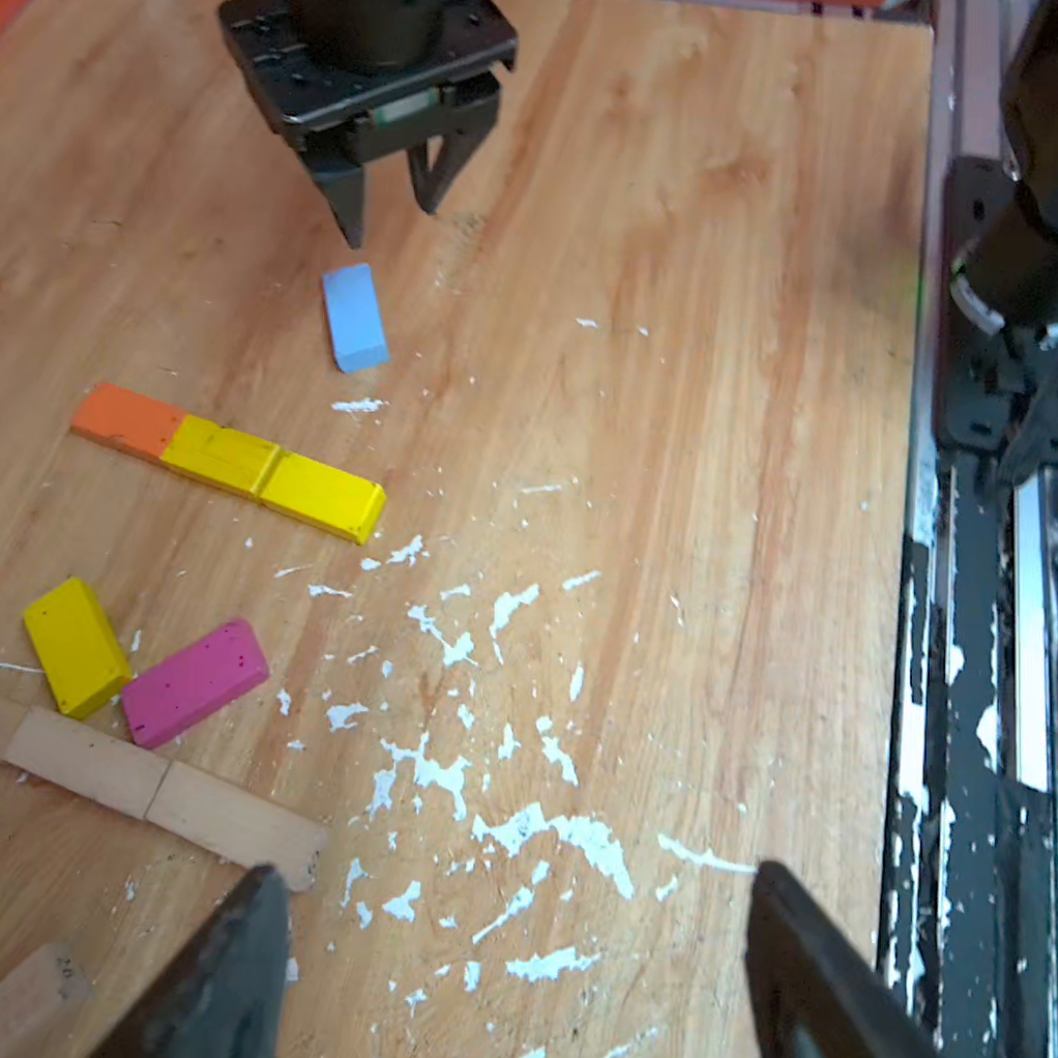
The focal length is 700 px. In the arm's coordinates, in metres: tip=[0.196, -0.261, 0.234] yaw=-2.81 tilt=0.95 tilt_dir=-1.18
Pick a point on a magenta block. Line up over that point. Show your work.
Magenta block: at (216, 669)
Where the gripper would land: (560, 891)
Gap right in the picture ≈ -0.155 m
Gap up in the picture ≈ 0.086 m
Picture right, in the arm's axes = (cos(yaw), sin(yaw)) = (cos(-2.81), sin(-2.81)) = (-0.946, -0.326)
Picture up, in the arm's axes = (-sin(yaw), cos(yaw)) = (0.326, -0.946)
Move = gap right · picture right + gap up · picture up = -0.155 · (-0.946, -0.326) + 0.086 · (0.326, -0.946) = (0.175, -0.031) m
Target = tip + move = (0.196, -0.261) + (0.175, -0.031) = (0.371, -0.292) m
Distance to move = √(0.175² + (-0.031)²) = 0.178 m
Lined up already (within 0.02 m)? 0.178 ≥ 0.02, so no
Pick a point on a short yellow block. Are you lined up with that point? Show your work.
Short yellow block: at (209, 453)
Where the gripper would land: (560, 891)
Gap right in the picture ≈ -0.181 m
Gap up in the picture ≈ 0.194 m
Picture right, in the arm's axes = (cos(yaw), sin(yaw)) = (cos(-2.81), sin(-2.81)) = (-0.946, -0.326)
Picture up, in the arm's axes = (-sin(yaw), cos(yaw)) = (0.326, -0.946)
Move = gap right · picture right + gap up · picture up = -0.181 · (-0.946, -0.326) + 0.194 · (0.326, -0.946) = (0.234, -0.125) m
Target = tip + move = (0.196, -0.261) + (0.234, -0.125) = (0.430, -0.386) m
Distance to move = √(0.234² + (-0.125)²) = 0.265 m
Lined up (within 0.02 m)? 0.265 ≥ 0.02, so no
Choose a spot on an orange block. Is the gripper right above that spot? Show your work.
Orange block: at (120, 418)
Where the gripper would land: (560, 891)
Gap right in the picture ≈ -0.238 m
Gap up in the picture ≈ 0.219 m
Picture right, in the arm's axes = (cos(yaw), sin(yaw)) = (cos(-2.81), sin(-2.81)) = (-0.946, -0.326)
Picture up, in the arm's axes = (-sin(yaw), cos(yaw)) = (0.326, -0.946)
Move = gap right · picture right + gap up · picture up = -0.238 · (-0.946, -0.326) + 0.219 · (0.326, -0.946) = (0.297, -0.130) m
Target = tip + move = (0.196, -0.261) + (0.297, -0.130) = (0.493, -0.391) m
Distance to move = √(0.297² + (-0.130)²) = 0.324 m
Lined up (within 0.02 m)? 0.324 ≥ 0.02, so no
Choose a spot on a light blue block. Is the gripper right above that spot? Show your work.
Light blue block: at (348, 285)
Where the gripper would land: (560, 891)
Gap right in the picture ≈ -0.115 m
Gap up in the picture ≈ 0.297 m
Picture right, in the arm's axes = (cos(yaw), sin(yaw)) = (cos(-2.81), sin(-2.81)) = (-0.946, -0.326)
Picture up, in the arm's axes = (-sin(yaw), cos(yaw)) = (0.326, -0.946)
Move = gap right · picture right + gap up · picture up = -0.115 · (-0.946, -0.326) + 0.297 · (0.326, -0.946) = (0.206, -0.243) m
Target = tip + move = (0.196, -0.261) + (0.206, -0.243) = (0.402, -0.504) m
Distance to move = √(0.206² + (-0.243)²) = 0.319 m
Lined up (within 0.02 m)? 0.319 ≥ 0.02, so no
